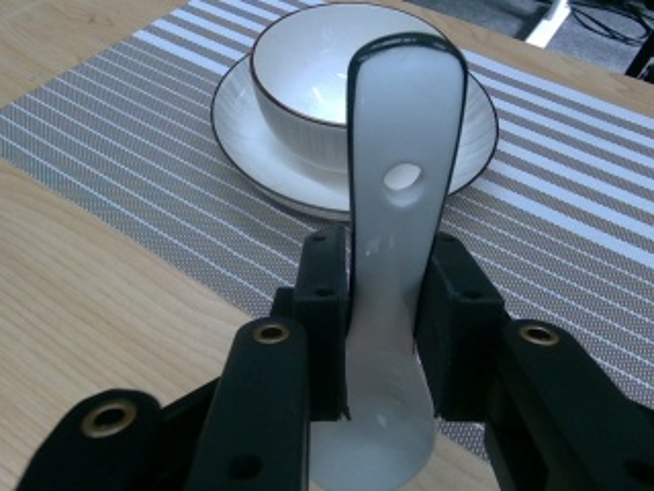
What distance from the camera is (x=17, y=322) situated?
0.23 m

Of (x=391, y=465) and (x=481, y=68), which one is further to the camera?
(x=481, y=68)

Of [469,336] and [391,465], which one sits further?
[391,465]

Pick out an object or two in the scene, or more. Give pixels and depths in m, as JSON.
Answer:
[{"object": "bowl", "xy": [311, 70], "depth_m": 0.280}]

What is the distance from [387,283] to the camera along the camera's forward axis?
9.0 cm

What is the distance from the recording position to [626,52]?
146.6 centimetres

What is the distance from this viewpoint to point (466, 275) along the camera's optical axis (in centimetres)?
8.3

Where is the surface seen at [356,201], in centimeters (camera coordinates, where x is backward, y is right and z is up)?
(-8.3, 0.6, 0.8)

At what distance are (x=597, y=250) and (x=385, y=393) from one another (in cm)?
22.2

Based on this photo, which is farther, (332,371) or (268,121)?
(268,121)

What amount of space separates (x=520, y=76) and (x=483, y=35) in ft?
0.21

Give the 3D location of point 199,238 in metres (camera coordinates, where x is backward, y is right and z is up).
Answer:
(-0.259, -0.074, 0.004)

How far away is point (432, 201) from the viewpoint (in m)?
0.08

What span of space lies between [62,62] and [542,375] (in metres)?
0.42

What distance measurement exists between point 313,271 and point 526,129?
0.970 ft

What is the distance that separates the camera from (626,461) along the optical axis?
0.05 meters

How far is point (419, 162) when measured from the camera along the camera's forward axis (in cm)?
7.9

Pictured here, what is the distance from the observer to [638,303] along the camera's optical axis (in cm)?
24.1
